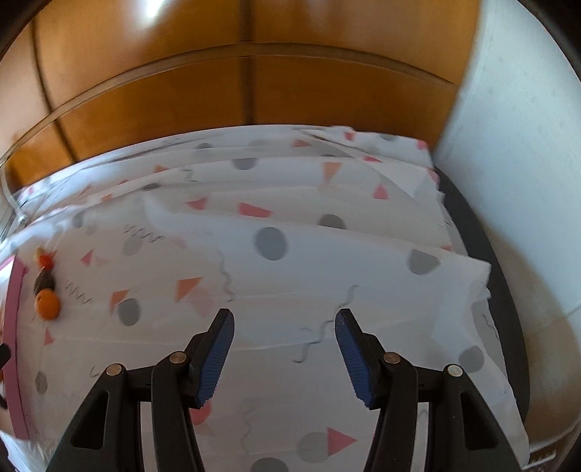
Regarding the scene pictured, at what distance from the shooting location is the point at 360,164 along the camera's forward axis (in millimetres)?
273

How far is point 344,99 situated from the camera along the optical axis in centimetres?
31.6

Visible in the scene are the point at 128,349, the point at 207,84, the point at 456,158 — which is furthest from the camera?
the point at 456,158

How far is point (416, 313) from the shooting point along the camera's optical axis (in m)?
0.180

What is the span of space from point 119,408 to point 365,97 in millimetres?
431

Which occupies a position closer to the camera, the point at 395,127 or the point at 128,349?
the point at 128,349

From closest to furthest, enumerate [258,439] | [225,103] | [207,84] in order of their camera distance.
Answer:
[258,439], [207,84], [225,103]

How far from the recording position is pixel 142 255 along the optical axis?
0.216 meters

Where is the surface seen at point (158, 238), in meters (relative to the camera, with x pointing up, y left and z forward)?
(-0.001, 0.151, 0.230)

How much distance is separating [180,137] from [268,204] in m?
0.210

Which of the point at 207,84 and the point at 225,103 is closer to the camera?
the point at 207,84

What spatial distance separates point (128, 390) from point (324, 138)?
353 mm

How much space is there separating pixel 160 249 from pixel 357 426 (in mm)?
260

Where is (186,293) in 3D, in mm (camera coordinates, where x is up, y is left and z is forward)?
(-53, 98, 194)

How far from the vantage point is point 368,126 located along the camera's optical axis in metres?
0.356

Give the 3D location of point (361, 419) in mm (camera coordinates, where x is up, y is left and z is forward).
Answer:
(-148, -60, 134)

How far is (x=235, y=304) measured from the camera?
0.624 ft

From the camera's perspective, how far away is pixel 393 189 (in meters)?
0.271

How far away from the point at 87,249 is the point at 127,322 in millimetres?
139

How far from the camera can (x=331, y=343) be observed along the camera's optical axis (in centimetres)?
17.3

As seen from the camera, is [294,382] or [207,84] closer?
[294,382]

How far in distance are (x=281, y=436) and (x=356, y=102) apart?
440mm

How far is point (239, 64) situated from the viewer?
0.255 metres
